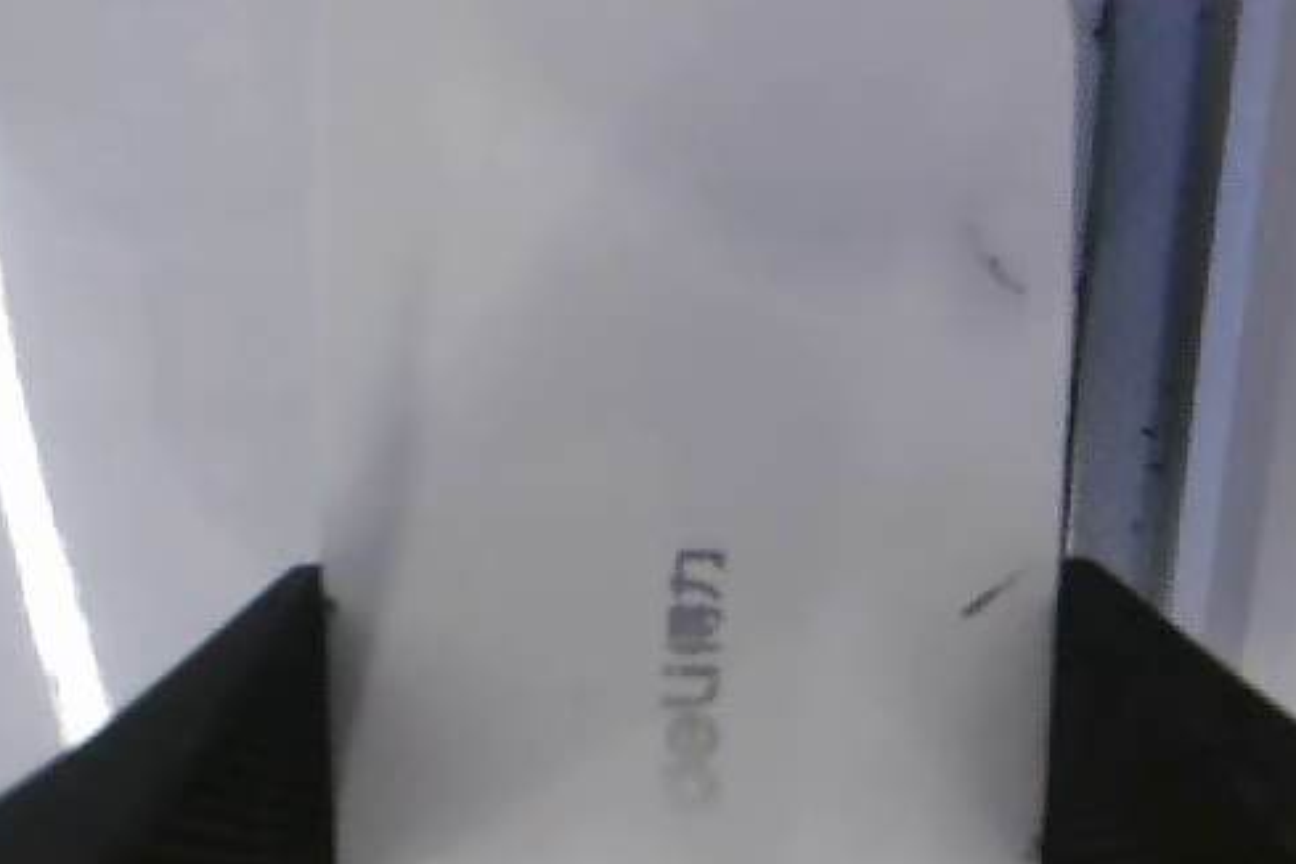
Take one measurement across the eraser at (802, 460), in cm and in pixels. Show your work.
True size ≈ 5.8 cm
Edge pixels: (336, 457), (1062, 462)
Size in pixels = √((1062 - 336)² + (462 - 457)²) = 726 px
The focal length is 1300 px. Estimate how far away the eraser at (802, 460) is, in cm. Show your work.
Distance = focal length × true size / size in pixels = 1300 × 5.8 / 726 = 10.4 cm
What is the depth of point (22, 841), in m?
0.075
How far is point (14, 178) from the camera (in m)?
0.155
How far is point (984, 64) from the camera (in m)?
0.099
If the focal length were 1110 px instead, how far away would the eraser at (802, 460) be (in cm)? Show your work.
Distance = focal length × true size / size in pixels = 1110 × 5.8 / 726 = 8.9 cm
